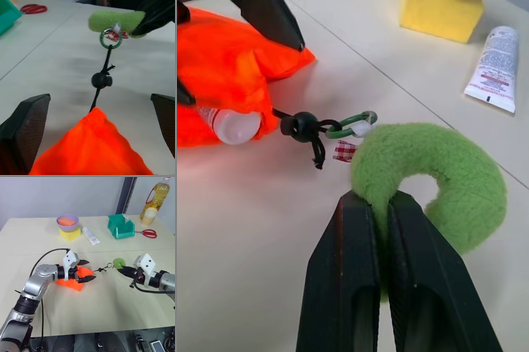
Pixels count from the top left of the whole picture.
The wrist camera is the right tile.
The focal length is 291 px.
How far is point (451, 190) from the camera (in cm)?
9.2
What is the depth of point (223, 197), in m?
0.199
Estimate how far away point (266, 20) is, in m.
0.174
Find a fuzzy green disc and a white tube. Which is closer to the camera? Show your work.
Fuzzy green disc: at (445, 176), depth ≈ 9.2 cm
White tube: at (236, 125), depth ≈ 19.5 cm
Comparison: 9.2 < 19.5
Answer: fuzzy green disc
